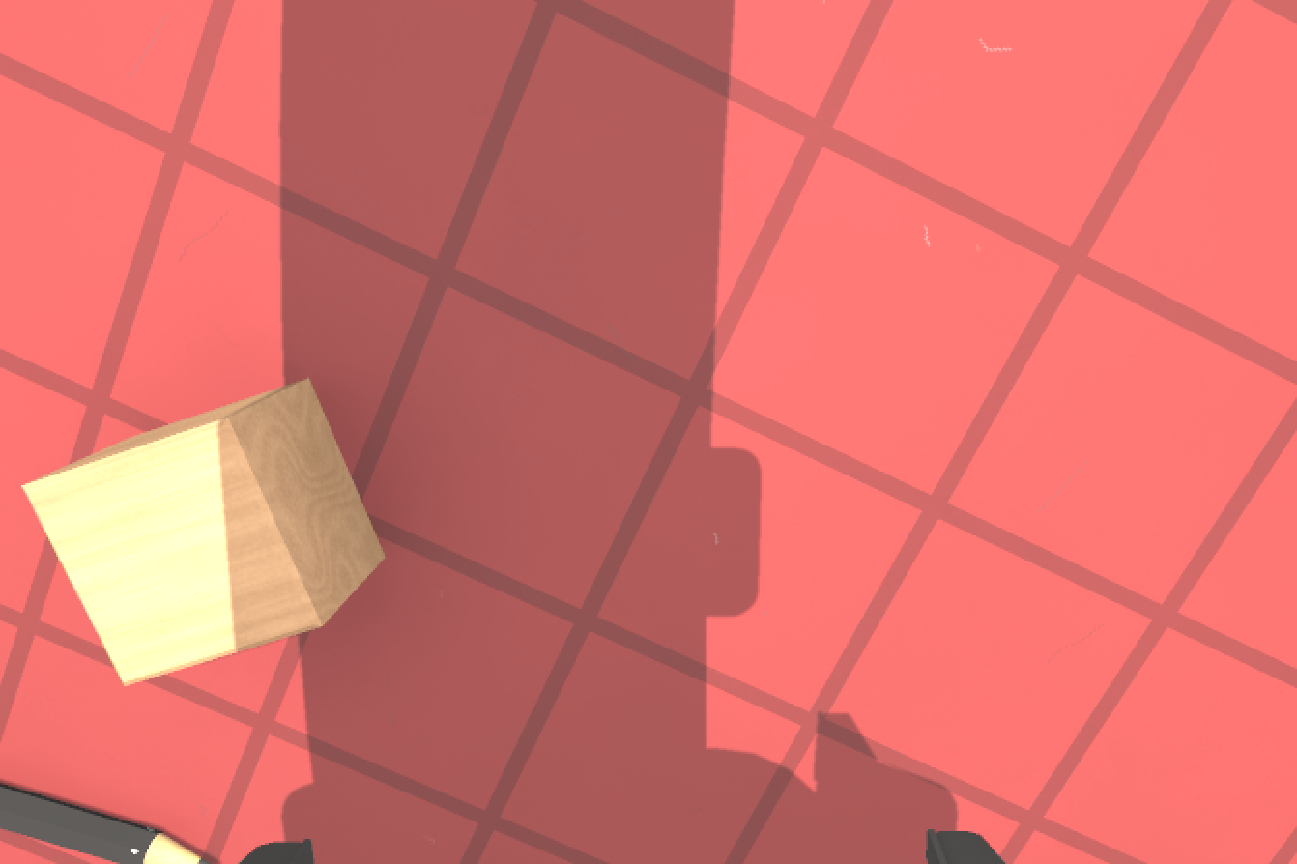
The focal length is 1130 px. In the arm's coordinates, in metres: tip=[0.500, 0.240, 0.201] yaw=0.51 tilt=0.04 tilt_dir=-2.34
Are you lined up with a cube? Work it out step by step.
Cube: pixel (209, 532)
Spot straight below the gripper: (668, 567)
Offset right in the picture ≈ -0.078 m
Offset up in the picture ≈ 0.021 m
Picture right, in the arm's axes = (cos(yaw), sin(yaw)) = (cos(0.51), sin(0.51)) = (0.873, 0.488)
Picture up, in the arm's axes = (-sin(yaw), cos(yaw)) = (-0.488, 0.873)
Move = offset right × picture right + offset up × picture up = -0.078 × (0.873, 0.488) + 0.021 × (-0.488, 0.873) = (-0.078, -0.020) m
New position = tip + move = (0.500, 0.240) + (-0.078, -0.020) = (0.422, 0.220) m
Length of the move = √((-0.078)² + (-0.020)²) = 0.081 m
Lined up (within 0.02 m)? 0.081 ≥ 0.02, so no
